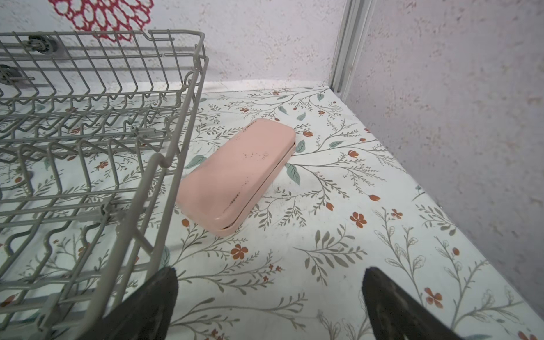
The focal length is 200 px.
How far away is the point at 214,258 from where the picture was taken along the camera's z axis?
17.4cm

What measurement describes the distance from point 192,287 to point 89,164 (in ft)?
0.693

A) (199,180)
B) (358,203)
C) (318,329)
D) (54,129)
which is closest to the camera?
(318,329)

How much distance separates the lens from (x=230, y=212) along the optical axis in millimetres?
174

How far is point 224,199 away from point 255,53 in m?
0.357

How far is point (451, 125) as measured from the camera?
0.847 feet

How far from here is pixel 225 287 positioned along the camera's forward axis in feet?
0.525

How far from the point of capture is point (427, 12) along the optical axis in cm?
27.1

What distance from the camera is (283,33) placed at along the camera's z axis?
40.8 centimetres

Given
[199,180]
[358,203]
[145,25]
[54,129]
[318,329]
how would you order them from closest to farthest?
[318,329], [199,180], [358,203], [54,129], [145,25]

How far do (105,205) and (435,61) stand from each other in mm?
441

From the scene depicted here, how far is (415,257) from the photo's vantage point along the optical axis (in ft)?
0.602

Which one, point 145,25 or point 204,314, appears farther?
point 145,25

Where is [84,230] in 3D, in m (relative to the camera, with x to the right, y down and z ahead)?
(-0.179, 0.054, 0.187)

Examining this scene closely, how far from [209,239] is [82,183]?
17.1 cm

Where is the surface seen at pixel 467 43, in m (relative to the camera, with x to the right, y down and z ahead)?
(0.232, -0.140, 0.230)

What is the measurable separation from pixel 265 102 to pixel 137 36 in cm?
26.6

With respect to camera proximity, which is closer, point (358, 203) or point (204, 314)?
point (204, 314)

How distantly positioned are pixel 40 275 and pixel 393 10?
53.9 cm

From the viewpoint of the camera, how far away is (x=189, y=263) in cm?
17.0

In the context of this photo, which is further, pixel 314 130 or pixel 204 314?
pixel 314 130

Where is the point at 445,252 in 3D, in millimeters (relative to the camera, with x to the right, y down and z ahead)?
(164, 73, 187)

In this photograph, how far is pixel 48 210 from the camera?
19.7 cm
